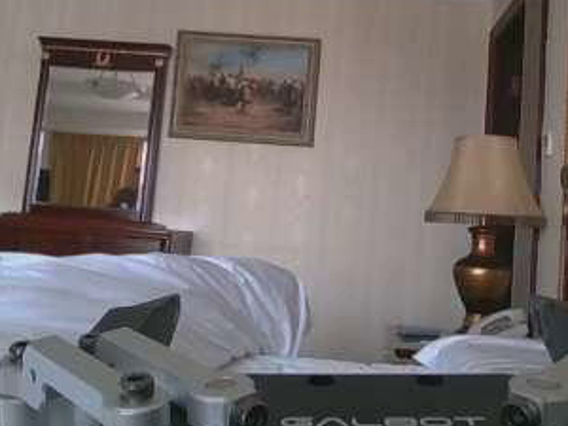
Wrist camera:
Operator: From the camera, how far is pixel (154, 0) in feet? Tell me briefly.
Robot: Estimated at 13.5 ft.
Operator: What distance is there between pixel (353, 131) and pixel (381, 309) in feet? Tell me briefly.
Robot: approx 3.1 ft
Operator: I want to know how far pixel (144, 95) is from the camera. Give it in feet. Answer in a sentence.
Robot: It's about 13.3 ft away.
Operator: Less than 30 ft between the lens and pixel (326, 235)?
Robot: yes
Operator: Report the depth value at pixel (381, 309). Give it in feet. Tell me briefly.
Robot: Somewhere near 13.0 ft.
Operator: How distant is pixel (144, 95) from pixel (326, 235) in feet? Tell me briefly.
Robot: About 4.1 ft apart.
